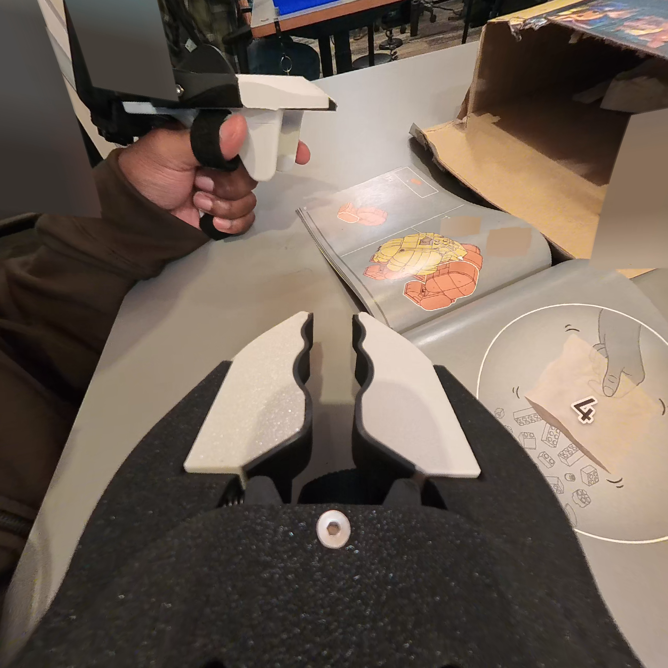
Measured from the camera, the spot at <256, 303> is 22.6 centimetres away.
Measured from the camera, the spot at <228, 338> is 21.2 centimetres away.
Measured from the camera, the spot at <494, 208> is 23.1 centimetres away.
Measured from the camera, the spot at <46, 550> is 15.3 centimetres away.
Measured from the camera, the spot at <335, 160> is 32.2 centimetres away.
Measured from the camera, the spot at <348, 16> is 120.8 centimetres away.
